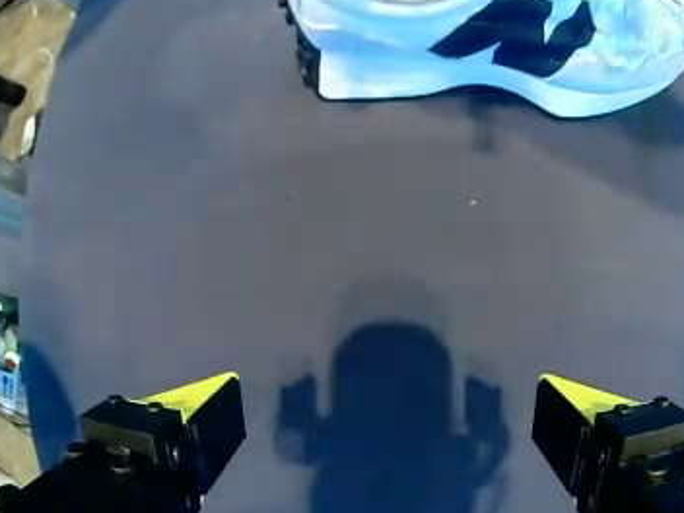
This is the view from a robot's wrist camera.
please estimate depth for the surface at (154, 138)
Its depth is about 0.269 m.

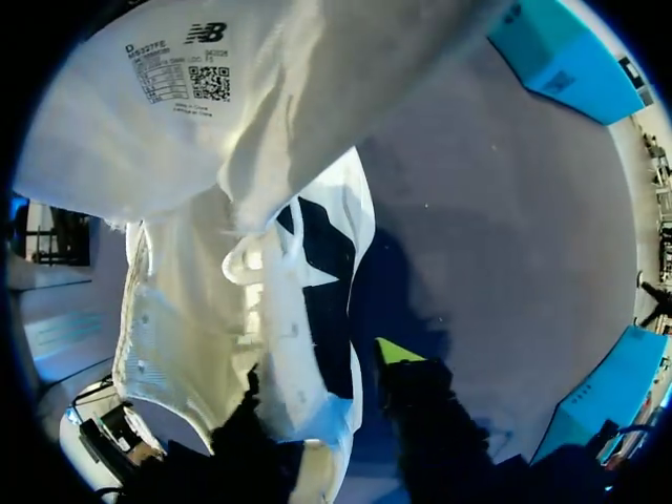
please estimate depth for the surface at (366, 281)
Its depth is about 0.147 m.

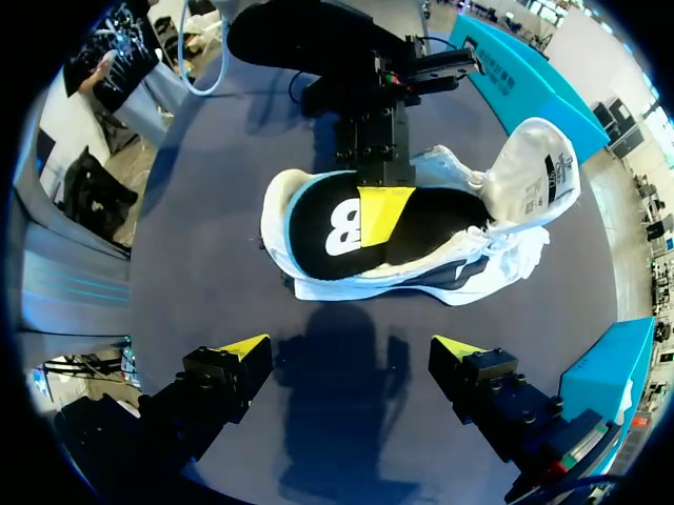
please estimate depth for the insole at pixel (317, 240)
Its depth is about 0.105 m.

